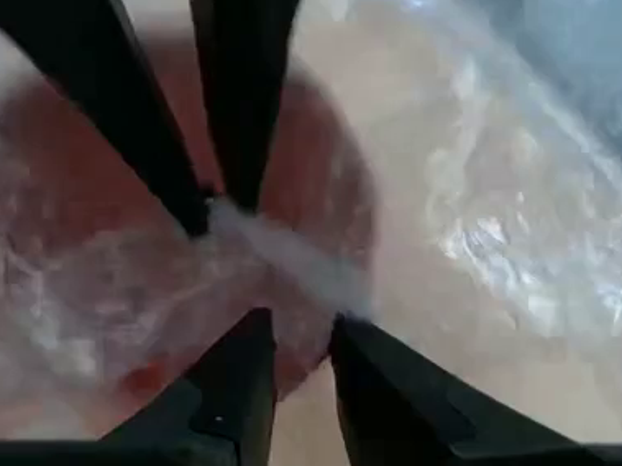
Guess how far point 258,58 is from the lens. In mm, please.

84 millimetres.

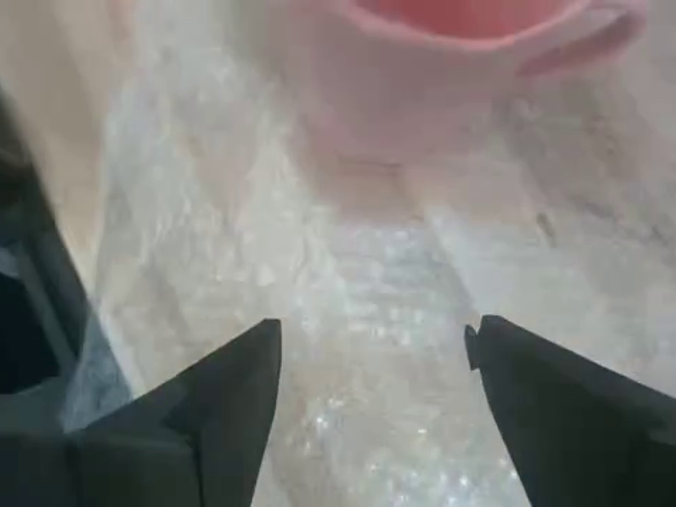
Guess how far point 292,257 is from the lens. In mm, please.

194 millimetres.

